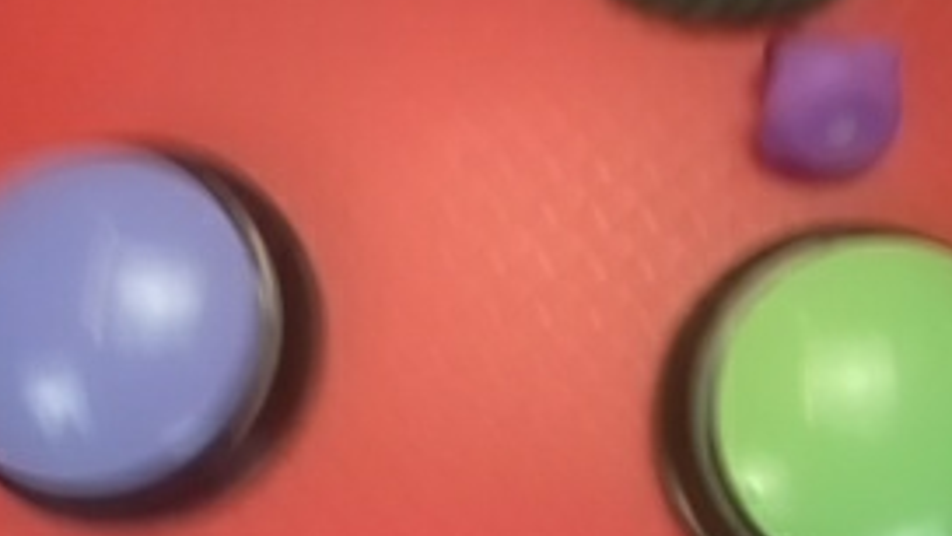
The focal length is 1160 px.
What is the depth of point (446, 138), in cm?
27.4
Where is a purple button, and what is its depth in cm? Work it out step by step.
Location: (103, 306)
Endpoints: (18, 177), (177, 469)
Size in the image = sqrt((177 - 18)^2 + (469 - 177)^2) = 332 px
Physical size ≈ 7.1 cm
Distance = focal length * physical size / size in the image = 1160 * 7.1 / 332 = 24.8 cm
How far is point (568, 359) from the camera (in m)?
0.264
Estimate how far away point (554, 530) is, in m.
0.258
